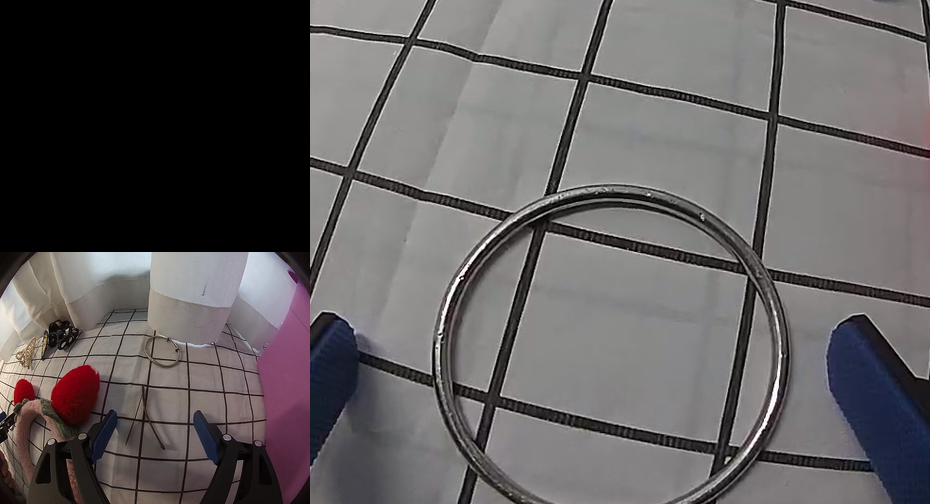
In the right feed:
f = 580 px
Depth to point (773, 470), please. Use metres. Around 0.109 metres.
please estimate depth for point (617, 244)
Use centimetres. Around 12.2 centimetres.
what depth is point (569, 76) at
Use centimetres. Around 13.4 centimetres.
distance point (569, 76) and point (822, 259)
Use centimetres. Around 7.3 centimetres.
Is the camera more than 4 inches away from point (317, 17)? Yes.
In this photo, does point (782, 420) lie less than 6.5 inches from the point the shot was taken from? Yes.
